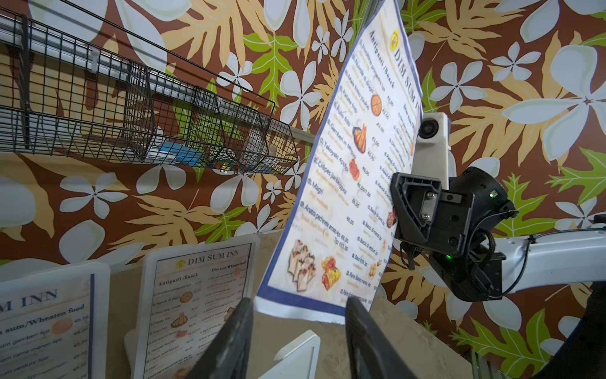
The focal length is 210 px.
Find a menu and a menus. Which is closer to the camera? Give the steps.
Menu: at (196, 280), depth: about 30.1 cm
Menus: at (331, 255), depth: about 13.6 cm
Depths: 13.6 < 30.1
Answer: menus
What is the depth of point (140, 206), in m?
0.484
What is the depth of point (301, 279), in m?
0.120
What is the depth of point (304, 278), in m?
0.121
